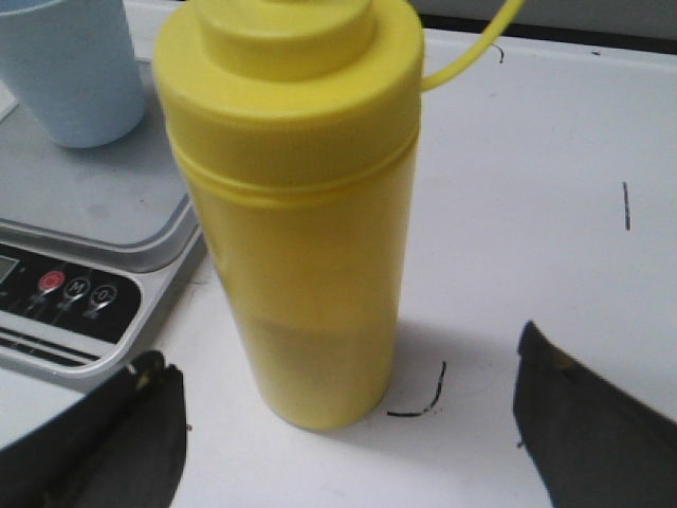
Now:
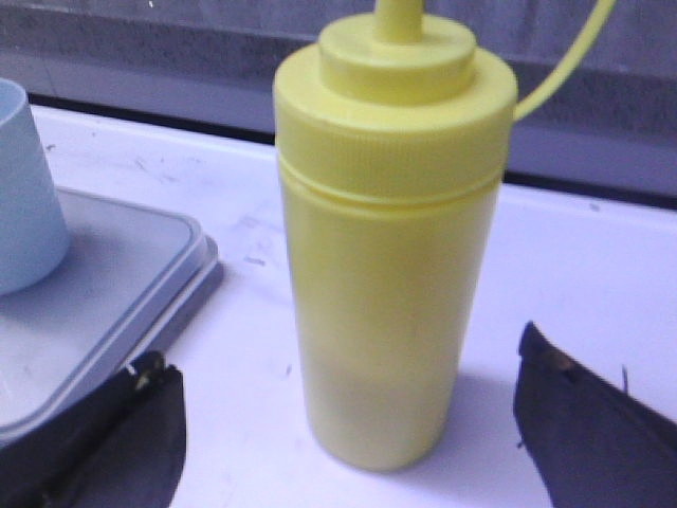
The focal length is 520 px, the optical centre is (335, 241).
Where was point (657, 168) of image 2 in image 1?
[653, 17]
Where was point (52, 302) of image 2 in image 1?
[145, 152]
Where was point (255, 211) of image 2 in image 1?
hidden
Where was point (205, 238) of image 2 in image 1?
hidden
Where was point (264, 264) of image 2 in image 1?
hidden
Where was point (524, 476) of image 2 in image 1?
[550, 260]
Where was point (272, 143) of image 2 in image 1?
hidden
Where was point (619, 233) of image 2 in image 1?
[619, 78]
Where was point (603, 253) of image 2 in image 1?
[606, 95]
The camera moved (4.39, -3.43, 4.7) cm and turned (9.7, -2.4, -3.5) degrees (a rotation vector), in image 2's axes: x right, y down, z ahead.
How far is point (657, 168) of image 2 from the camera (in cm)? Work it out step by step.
In image 1: (653, 17)
Lens distortion: small
Without the rotation = (653, 17) rotated by (-9.7, 2.4, 3.5) degrees = (676, 130)
Disparity in y = 130 - 168 = -38 px
Pixels from centre = 130 - 241 = -111 px
Depth = (focal length × move down - pixels from centre × move ahead) / disparity = (520 × (-3.43) - (-111) × 4.7) / (-38) = (-1783.6 - (-521.7)) / (-38) = -1261.9 / (-38) = 33.2 cm
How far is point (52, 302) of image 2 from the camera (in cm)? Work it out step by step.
In image 1: (145, 152)
Lens distortion: small
Without the rotation = (145, 152) rotated by (-9.7, 2.4, 3.5) degrees = (175, 231)
Disparity in x = 175 - 52 = 123 px
Pixels from centre = 175 - 335 = -160 px
Depth = (focal length × move right - pixels from centre × move ahead) / disparity = (520 × 4.39 - (-160) × 4.7) / 123 = (2282.8 - (-752)) / 123 = 3034.8 / 123 = 24.7 cm
